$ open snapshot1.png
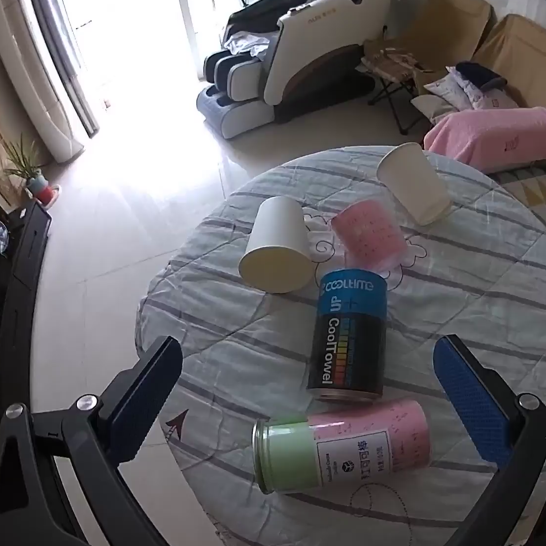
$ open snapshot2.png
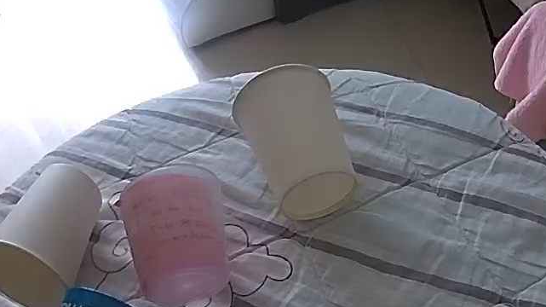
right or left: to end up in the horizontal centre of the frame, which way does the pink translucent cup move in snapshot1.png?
Left.
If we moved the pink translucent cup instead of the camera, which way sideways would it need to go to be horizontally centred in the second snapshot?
Right.
